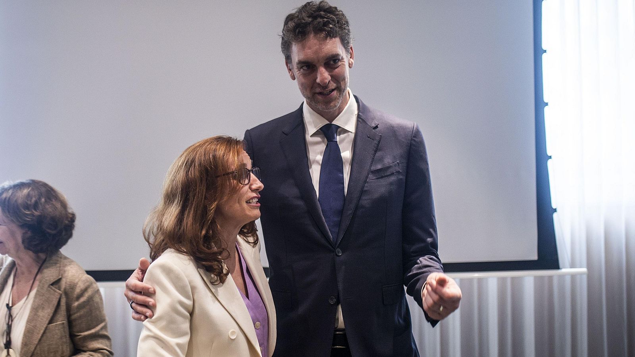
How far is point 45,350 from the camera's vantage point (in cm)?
217

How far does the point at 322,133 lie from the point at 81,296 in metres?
1.41

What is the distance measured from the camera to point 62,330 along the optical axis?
7.22ft

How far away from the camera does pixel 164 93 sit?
304 centimetres

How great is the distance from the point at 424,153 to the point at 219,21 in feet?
6.12

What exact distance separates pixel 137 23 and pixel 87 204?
1169mm

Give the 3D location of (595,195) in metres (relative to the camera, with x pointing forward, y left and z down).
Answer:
(3.04, -1.72, 0.11)

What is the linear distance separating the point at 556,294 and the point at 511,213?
2.01ft

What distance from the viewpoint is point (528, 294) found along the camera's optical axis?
3084mm

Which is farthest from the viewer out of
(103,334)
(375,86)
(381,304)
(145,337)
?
(375,86)

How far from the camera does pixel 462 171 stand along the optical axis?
3.00 metres

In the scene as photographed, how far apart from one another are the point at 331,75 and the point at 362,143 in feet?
0.83

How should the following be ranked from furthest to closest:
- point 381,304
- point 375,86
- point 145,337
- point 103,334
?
point 375,86 → point 103,334 → point 381,304 → point 145,337

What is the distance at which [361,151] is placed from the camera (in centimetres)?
167

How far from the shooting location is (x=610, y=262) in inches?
123

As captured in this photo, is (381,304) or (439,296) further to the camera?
(381,304)

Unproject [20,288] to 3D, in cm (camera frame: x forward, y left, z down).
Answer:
(232, 141, 52)

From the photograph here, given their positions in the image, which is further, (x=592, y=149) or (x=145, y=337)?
(x=592, y=149)

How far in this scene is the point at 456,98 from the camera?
3.00m

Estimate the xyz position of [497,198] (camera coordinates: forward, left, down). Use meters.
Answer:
(3.01, -1.11, 0.12)

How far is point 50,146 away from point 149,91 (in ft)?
2.36

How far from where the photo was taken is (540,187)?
9.91 feet

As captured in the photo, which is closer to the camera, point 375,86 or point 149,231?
point 149,231
